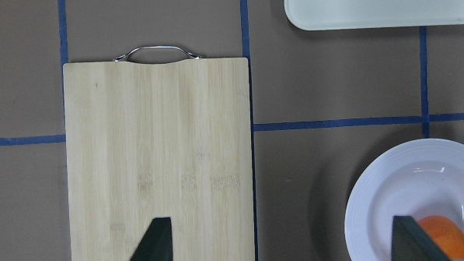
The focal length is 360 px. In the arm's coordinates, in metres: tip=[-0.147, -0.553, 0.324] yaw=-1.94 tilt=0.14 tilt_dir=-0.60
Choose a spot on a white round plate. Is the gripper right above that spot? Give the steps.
White round plate: pixel (422, 178)
Spot straight below the gripper: (254, 144)
Offset right in the picture ≈ 0.224 m
Offset up in the picture ≈ -0.050 m
Picture right, in the arm's axes = (cos(yaw), sin(yaw)) = (cos(-1.94), sin(-1.94)) = (-0.361, -0.933)
Picture up, in the arm's axes = (-sin(yaw), cos(yaw)) = (0.933, -0.361)
Move = offset right · picture right + offset up · picture up = 0.224 · (-0.361, -0.933) + (-0.050) · (0.933, -0.361) = (-0.128, -0.191) m
Target = tip + move = (-0.147, -0.553) + (-0.128, -0.191) = (-0.275, -0.744) m
Distance to move = √((-0.128)² + (-0.191)²) = 0.230 m
Lined up (within 0.02 m)? 0.230 ≥ 0.02, so no
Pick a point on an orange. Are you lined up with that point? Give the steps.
Orange: pixel (441, 229)
Spot straight below the gripper: (254, 144)
Offset right in the picture ≈ 0.226 m
Offset up in the picture ≈ -0.105 m
Picture right, in the arm's axes = (cos(yaw), sin(yaw)) = (cos(-1.94), sin(-1.94)) = (-0.361, -0.933)
Picture up, in the arm's axes = (-sin(yaw), cos(yaw)) = (0.933, -0.361)
Move = offset right · picture right + offset up · picture up = 0.226 · (-0.361, -0.933) + (-0.105) · (0.933, -0.361) = (-0.180, -0.173) m
Target = tip + move = (-0.147, -0.553) + (-0.180, -0.173) = (-0.327, -0.726) m
Distance to move = √((-0.180)² + (-0.173)²) = 0.250 m
Lined up (within 0.02 m)? 0.250 ≥ 0.02, so no
